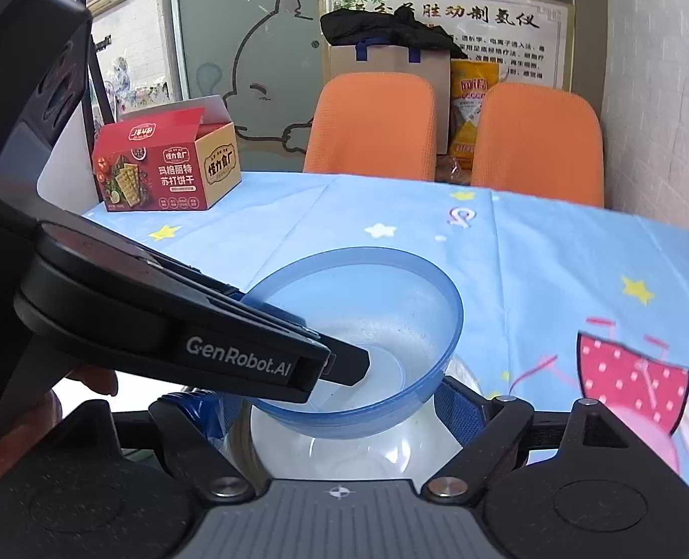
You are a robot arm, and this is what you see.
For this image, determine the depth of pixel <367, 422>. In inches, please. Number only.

4

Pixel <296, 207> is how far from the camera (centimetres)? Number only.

51

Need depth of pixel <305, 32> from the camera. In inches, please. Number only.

51

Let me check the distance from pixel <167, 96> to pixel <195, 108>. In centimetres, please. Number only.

156

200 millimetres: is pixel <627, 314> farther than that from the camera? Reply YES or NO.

YES

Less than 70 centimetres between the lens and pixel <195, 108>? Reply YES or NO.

YES

